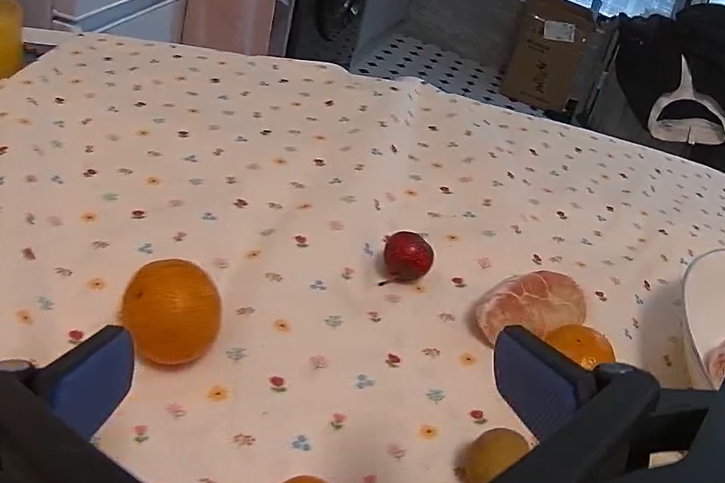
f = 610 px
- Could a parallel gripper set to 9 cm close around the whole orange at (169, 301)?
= yes
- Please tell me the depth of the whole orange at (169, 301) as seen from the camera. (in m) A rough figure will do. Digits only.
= 0.22
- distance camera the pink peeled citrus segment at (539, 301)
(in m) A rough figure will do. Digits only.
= 0.29
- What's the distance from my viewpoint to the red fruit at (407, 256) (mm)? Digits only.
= 299
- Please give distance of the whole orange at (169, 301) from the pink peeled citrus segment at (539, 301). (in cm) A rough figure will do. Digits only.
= 18
